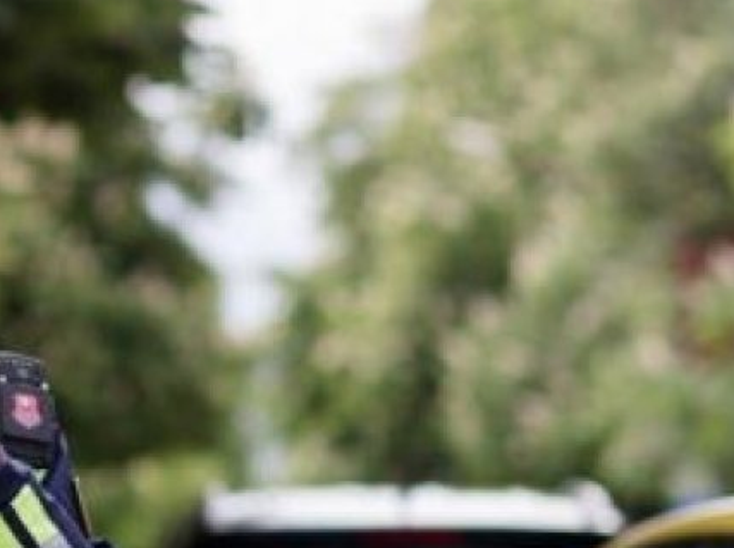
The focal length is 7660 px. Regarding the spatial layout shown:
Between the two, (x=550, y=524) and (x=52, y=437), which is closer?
(x=52, y=437)

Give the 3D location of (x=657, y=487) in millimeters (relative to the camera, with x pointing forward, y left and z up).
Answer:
(75540, -2865, -2102)

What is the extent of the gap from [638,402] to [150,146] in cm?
2115

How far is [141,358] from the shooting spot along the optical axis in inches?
2691

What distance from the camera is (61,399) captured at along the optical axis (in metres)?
64.1

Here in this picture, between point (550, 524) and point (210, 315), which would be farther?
point (210, 315)

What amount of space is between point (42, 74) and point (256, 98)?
1308 cm

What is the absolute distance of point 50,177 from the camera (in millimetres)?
65097

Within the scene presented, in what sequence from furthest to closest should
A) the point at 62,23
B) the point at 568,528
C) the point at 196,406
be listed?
the point at 196,406 → the point at 62,23 → the point at 568,528

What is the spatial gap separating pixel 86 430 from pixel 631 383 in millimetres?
10492

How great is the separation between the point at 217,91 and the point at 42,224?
3123 cm

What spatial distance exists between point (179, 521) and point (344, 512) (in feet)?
2.79

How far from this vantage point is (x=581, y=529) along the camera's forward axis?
67.1 feet

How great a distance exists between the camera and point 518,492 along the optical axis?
22.3 metres

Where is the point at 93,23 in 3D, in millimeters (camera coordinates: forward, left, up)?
(28851, 1030, 946)

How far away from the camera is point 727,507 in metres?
13.4

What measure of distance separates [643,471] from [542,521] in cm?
5376

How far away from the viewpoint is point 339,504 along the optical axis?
821 inches

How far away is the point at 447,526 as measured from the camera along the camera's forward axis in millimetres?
20331

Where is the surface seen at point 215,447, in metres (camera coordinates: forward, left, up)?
(73.36, 1.45, -1.66)

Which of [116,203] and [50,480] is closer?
[50,480]

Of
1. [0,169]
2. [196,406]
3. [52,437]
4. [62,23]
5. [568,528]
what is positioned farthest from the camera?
[196,406]

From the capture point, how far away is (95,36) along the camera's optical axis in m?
29.3
